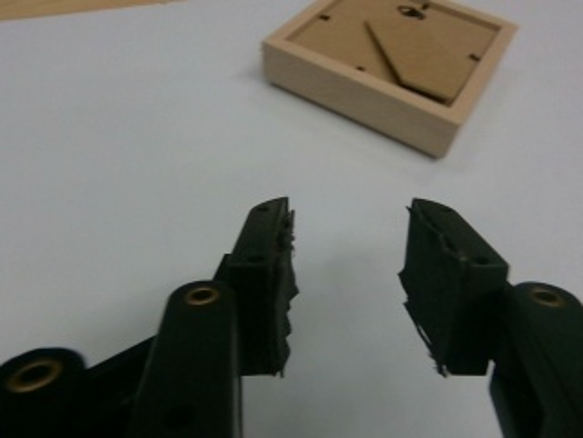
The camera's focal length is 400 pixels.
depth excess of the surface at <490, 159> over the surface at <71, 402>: 16.6cm
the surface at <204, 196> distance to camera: 20.1cm
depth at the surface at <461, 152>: 22.5cm
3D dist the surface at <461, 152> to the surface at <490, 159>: 1.7cm
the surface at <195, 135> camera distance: 22.6cm
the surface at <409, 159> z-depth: 22.0cm
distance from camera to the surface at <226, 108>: 23.9cm
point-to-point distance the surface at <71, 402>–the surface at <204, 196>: 15.0cm
